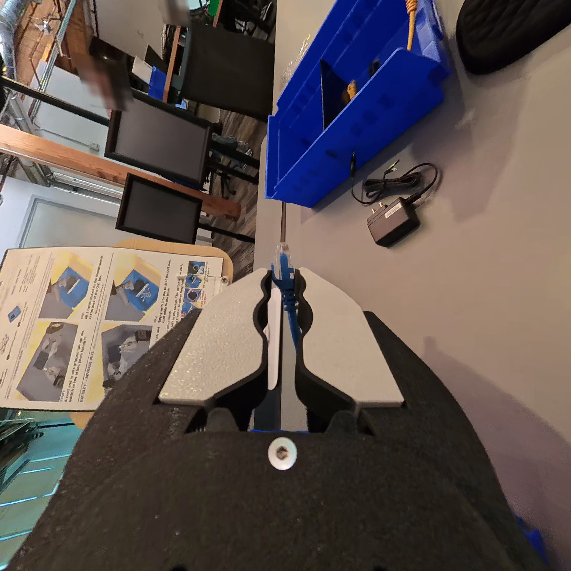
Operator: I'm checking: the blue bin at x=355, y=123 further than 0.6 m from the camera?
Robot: no
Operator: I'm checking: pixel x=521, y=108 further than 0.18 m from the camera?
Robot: yes
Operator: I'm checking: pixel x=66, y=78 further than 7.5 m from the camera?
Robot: no
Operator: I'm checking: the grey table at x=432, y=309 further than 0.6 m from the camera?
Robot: no
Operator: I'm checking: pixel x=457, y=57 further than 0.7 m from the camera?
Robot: no
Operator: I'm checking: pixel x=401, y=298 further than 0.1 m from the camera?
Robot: yes
